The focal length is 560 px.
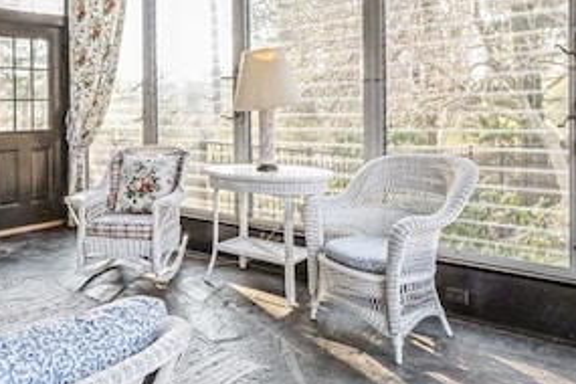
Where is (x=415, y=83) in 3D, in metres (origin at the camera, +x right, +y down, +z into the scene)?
(0.72, -0.66, 3.46)

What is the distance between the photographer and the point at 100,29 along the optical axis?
16.4ft

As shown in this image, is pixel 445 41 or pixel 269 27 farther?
pixel 269 27

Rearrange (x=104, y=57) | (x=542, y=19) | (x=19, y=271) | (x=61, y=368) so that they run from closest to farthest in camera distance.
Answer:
(x=61, y=368) → (x=542, y=19) → (x=19, y=271) → (x=104, y=57)

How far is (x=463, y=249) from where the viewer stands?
340cm

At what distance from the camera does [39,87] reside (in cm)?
526

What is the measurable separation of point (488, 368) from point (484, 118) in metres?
1.28

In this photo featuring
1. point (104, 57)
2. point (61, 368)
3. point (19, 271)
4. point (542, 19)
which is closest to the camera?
point (61, 368)

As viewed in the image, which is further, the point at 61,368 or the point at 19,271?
the point at 19,271

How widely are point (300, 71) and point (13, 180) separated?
10.2 feet

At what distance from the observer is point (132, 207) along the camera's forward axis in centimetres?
378

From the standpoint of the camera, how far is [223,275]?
408 centimetres

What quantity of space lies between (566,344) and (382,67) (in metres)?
1.74

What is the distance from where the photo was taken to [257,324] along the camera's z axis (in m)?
3.19

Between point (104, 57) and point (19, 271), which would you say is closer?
point (19, 271)

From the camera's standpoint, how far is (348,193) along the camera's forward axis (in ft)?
11.1

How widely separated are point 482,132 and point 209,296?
1870 millimetres

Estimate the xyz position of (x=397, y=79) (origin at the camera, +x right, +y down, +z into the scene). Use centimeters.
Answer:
(63, -70, 353)

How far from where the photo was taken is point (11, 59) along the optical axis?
16.3ft

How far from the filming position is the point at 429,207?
3.21 meters

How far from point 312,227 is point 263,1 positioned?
6.27 ft

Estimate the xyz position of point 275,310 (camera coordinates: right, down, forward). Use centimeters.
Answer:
(-10, 68, 343)

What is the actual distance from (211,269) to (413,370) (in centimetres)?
174
